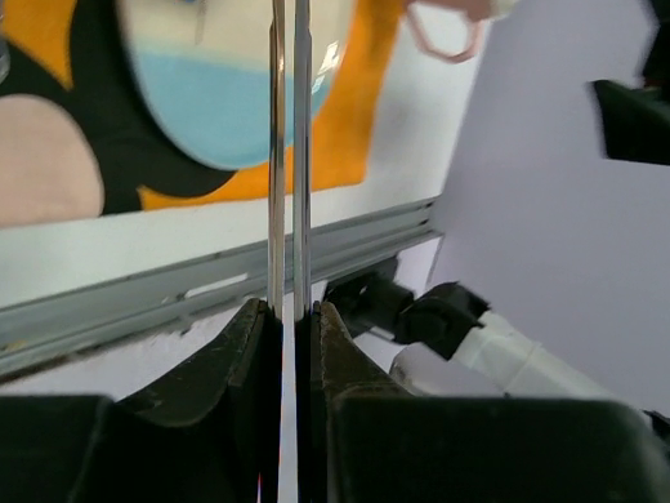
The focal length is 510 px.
Let me check the distance from the surface at 77,48 to the surface at 124,392. (in mm)
Answer: 221 mm
Could you estimate how far the surface at 210,205 is from the camera? (in mm)
Answer: 351 mm
I'd like the distance from the camera to the surface at 222,288. (in mm)
Answer: 406 mm
